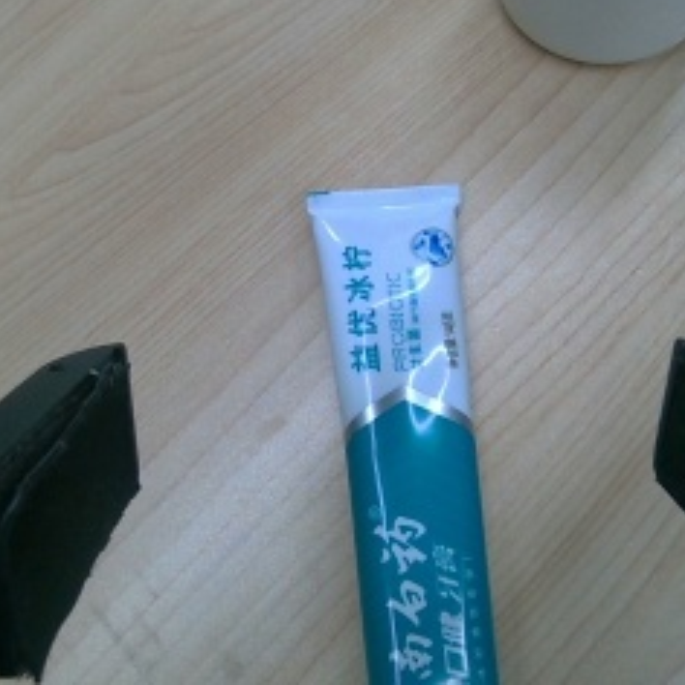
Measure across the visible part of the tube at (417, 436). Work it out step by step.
Actual size ≈ 3.3 cm
Endpoints: (347, 442), (471, 432)
Size in pixels = √((471 − 347)² + (442 − 432)²) = 124 px
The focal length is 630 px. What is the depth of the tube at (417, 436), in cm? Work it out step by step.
Distance = focal length × actual size ÷ size in pixels = 630 × 3.3 ÷ 124 = 16.8 cm
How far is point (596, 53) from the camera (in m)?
0.193
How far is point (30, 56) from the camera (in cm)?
23.0
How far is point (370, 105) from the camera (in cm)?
20.7
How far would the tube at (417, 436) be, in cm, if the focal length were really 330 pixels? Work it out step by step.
Distance = focal length × actual size ÷ size in pixels = 330 × 3.3 ÷ 124 = 8.8 cm
